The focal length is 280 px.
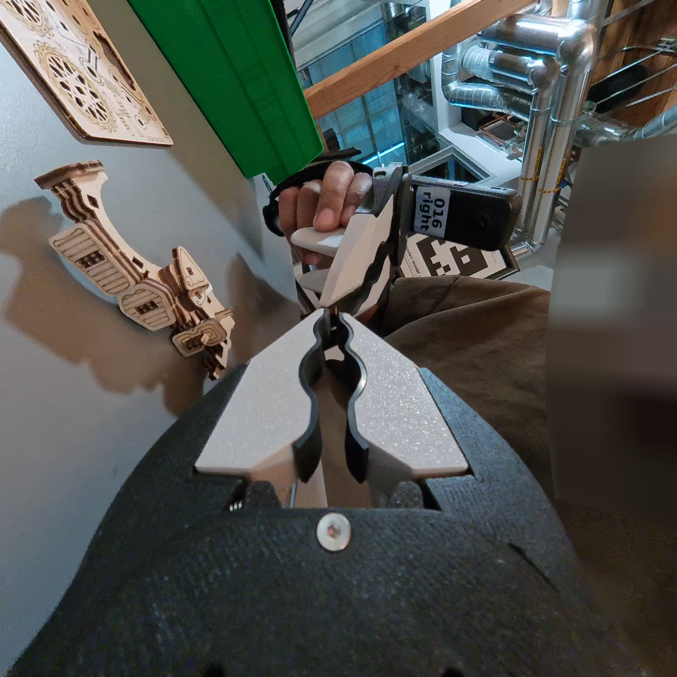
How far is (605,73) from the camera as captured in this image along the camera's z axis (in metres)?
2.423

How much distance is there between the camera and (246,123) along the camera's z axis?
30.4cm

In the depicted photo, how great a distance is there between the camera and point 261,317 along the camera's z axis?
241 millimetres

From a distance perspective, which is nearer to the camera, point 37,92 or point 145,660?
point 145,660

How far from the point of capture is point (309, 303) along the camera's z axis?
79.2cm

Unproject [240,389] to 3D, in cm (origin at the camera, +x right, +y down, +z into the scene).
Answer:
(-2.9, 1.5, 8.5)

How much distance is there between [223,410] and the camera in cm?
7.9

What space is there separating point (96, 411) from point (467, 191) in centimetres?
25.7

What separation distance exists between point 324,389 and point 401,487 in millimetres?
285

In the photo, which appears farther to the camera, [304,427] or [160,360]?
[160,360]

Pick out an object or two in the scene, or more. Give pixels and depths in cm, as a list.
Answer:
- green bin (238, 80): 27.2 cm

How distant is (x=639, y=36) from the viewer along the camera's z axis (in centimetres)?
221.0

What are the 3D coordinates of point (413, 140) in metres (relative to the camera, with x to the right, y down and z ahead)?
(1.303, -3.453, 4.962)

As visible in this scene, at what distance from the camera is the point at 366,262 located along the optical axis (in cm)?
16.4

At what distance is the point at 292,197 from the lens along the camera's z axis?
0.747 feet

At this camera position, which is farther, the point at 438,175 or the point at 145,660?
the point at 438,175

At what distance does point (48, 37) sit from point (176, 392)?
0.169 m

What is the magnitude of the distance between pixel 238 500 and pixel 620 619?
290 mm
